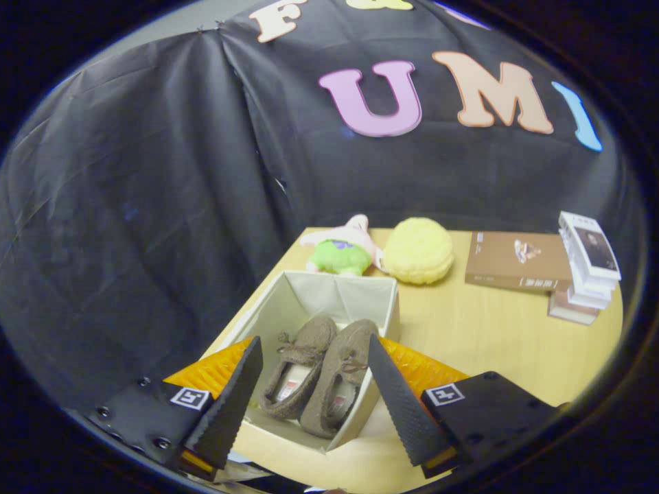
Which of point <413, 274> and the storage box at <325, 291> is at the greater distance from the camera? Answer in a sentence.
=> Point <413, 274> is deeper.
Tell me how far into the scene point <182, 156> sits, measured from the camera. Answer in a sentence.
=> The depth is 59.2cm.
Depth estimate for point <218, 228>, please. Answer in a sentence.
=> That's 75.3cm.
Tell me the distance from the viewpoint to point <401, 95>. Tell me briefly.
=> Roughly 50.1cm.
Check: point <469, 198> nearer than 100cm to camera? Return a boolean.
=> True
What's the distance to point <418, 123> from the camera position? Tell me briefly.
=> 54.4cm or so.
